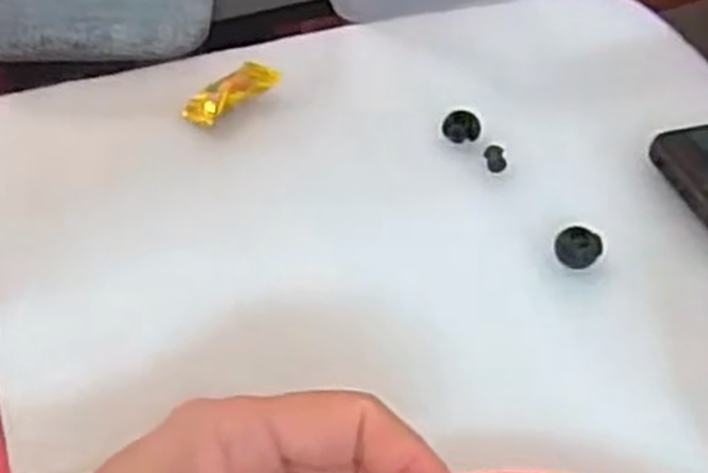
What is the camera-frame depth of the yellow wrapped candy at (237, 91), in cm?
47.3
